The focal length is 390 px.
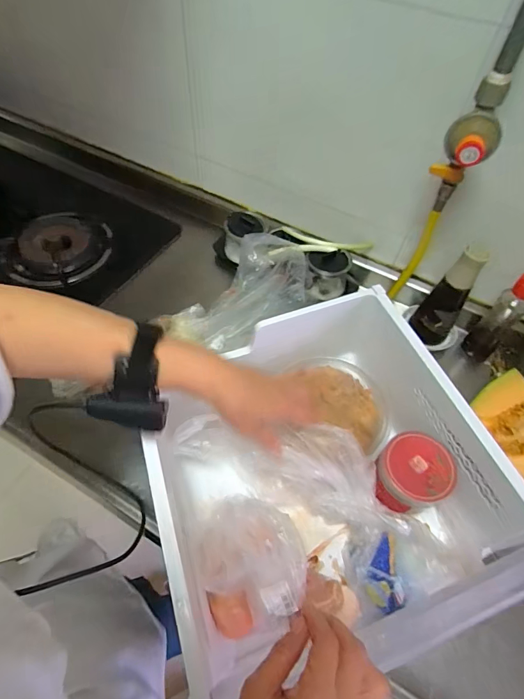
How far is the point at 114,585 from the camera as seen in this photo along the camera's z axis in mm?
474

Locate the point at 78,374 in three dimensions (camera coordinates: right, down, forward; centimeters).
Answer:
(-15.5, 2.1, 33.0)

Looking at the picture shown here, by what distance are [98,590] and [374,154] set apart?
2.793ft

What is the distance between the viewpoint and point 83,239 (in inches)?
30.39

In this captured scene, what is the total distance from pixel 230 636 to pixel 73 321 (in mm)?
365

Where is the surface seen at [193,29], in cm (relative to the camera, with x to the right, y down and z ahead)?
(-12.4, -57.7, 70.1)

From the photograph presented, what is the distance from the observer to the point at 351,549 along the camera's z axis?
482mm

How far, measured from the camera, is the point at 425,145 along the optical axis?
747mm

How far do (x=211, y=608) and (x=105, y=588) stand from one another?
0.441ft

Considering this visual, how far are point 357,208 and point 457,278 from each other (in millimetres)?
323

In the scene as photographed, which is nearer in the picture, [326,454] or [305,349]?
[326,454]

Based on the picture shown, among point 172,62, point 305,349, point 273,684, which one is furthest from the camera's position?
point 172,62

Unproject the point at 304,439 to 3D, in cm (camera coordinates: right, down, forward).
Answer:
(5.2, 10.9, 47.3)

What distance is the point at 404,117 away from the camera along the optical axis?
723 millimetres

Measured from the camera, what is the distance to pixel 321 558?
0.496 m

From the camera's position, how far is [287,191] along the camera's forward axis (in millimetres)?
851

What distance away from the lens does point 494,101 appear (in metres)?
0.477

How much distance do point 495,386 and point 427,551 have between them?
282 millimetres

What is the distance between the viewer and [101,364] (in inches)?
12.70

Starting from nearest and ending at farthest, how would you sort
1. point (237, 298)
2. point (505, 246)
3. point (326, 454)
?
point (326, 454), point (237, 298), point (505, 246)

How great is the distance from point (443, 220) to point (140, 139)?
0.715 meters

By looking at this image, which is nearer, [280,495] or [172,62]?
[280,495]

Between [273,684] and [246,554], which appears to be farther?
[246,554]
